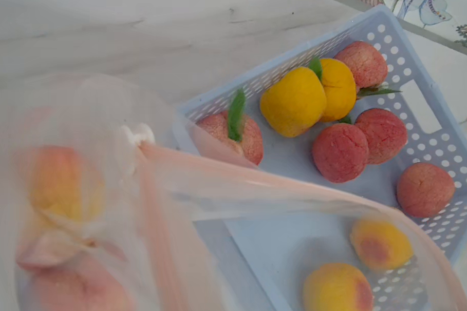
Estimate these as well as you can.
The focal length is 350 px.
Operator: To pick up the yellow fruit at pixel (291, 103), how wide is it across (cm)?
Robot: 6.0cm
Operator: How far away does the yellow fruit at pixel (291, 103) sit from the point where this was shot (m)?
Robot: 0.330m
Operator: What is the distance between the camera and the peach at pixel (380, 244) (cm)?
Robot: 35.7cm
